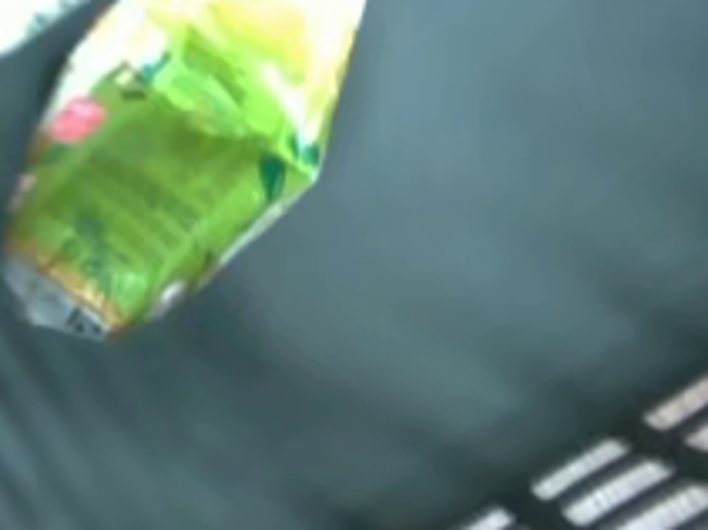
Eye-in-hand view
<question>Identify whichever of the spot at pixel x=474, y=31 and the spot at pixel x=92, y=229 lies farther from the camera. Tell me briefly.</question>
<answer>the spot at pixel x=474, y=31</answer>
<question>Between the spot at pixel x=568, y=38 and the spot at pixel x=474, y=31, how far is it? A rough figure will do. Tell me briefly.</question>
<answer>About 3 cm, straight-line.</answer>
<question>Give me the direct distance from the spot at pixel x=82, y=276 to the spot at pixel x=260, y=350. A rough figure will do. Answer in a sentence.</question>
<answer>They're about 7 cm apart.</answer>
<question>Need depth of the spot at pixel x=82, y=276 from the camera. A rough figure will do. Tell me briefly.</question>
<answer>27 cm or so.</answer>
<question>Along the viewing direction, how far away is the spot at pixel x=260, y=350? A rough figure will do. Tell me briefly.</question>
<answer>Somewhere near 32 cm.</answer>
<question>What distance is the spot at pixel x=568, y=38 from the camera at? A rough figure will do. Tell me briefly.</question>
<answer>Roughly 34 cm.</answer>
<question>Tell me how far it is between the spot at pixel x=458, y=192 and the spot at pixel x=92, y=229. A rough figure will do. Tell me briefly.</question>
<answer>Close to 12 cm.</answer>
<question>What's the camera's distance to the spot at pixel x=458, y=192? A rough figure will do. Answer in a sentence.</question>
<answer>The depth is 34 cm.</answer>
